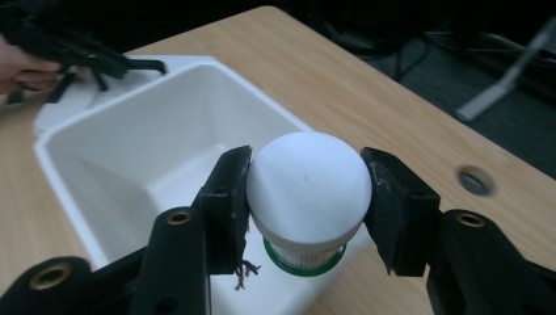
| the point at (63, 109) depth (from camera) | 39.2 cm |
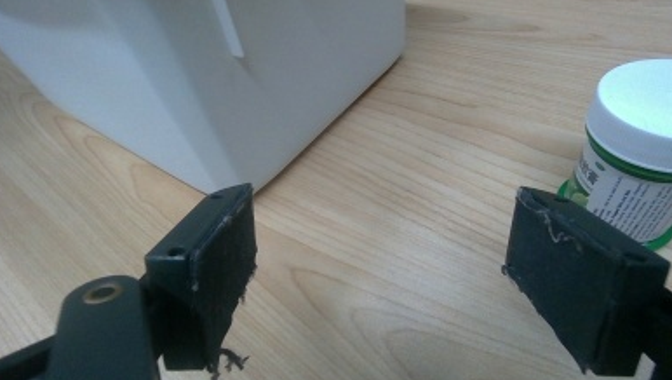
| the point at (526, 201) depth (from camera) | 8.9 cm |
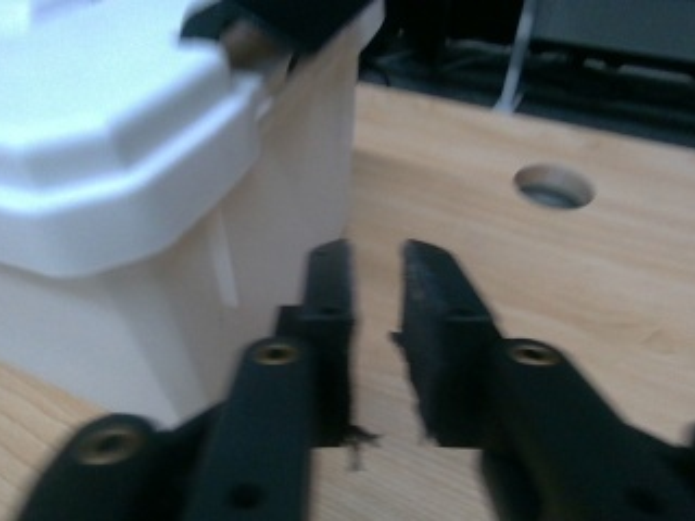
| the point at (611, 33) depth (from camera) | 140.0 cm |
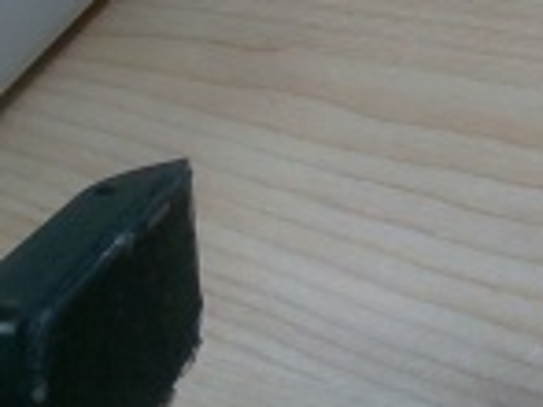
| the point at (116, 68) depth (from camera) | 23.6 cm |
